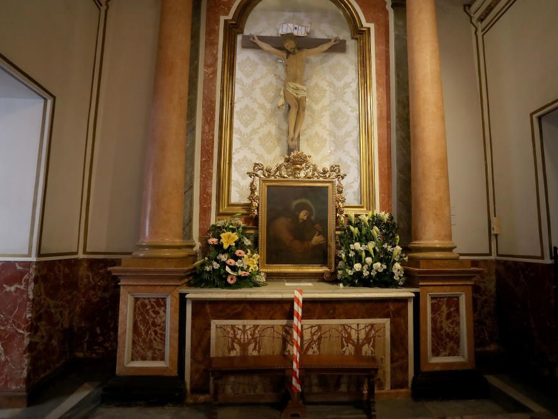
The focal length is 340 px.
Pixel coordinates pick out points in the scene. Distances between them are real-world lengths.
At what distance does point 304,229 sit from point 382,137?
68.1 inches

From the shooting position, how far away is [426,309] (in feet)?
11.5

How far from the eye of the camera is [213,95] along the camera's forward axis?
4.72m

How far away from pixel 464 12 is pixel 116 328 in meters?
6.49

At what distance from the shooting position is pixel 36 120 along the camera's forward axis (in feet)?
11.9

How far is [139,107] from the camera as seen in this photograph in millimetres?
4630

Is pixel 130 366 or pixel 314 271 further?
pixel 314 271

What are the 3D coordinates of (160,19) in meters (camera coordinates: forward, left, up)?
(4.34, 1.49, 2.40)

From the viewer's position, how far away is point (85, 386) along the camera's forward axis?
12.2ft

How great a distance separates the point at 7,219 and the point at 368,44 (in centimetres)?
490

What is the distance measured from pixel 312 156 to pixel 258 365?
286 centimetres

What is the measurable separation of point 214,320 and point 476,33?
527cm

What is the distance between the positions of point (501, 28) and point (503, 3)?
307 mm

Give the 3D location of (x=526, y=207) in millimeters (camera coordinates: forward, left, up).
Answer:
(3971, -2962, 22)

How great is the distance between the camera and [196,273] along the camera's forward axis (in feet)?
13.1

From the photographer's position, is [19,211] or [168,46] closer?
[19,211]

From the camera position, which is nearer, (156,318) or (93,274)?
(156,318)

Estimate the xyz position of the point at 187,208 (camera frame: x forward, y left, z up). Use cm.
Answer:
(443, 117, 2)

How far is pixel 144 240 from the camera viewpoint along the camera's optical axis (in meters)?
3.78

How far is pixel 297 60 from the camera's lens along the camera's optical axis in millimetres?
4791

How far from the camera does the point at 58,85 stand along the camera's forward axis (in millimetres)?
3844
